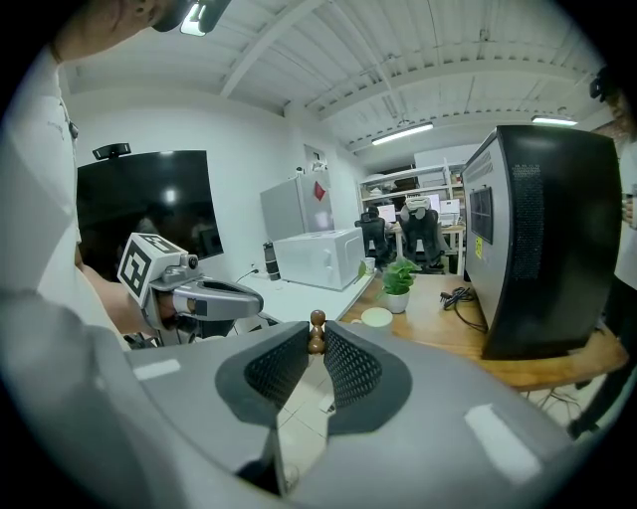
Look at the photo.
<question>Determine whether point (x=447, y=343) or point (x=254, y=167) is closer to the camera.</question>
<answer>point (x=447, y=343)</answer>
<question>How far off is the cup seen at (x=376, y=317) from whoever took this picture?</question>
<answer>36.2 cm</answer>
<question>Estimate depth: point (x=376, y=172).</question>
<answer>411.8 cm</answer>
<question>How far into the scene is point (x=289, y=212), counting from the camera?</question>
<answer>132.4 cm</answer>
